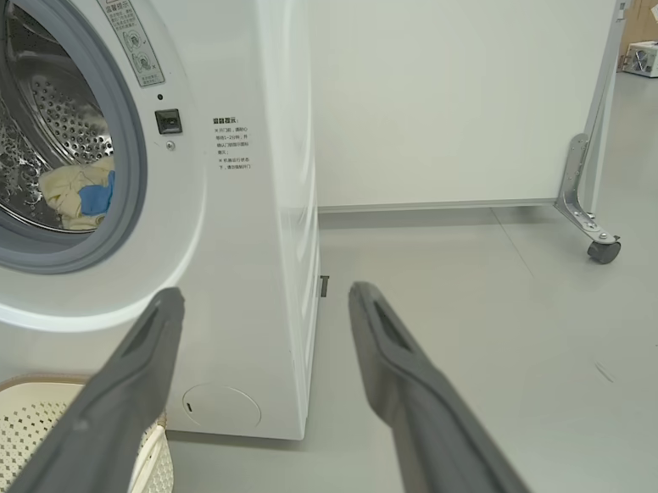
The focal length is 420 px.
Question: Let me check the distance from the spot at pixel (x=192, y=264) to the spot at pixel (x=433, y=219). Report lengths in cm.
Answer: 87.9

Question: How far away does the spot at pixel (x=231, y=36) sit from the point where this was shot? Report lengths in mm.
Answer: 305

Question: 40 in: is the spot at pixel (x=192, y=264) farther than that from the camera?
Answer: no

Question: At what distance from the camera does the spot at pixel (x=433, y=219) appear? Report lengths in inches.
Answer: 46.7

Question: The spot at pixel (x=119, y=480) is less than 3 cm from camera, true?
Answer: no

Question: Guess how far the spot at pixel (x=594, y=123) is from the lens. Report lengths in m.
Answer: 1.024

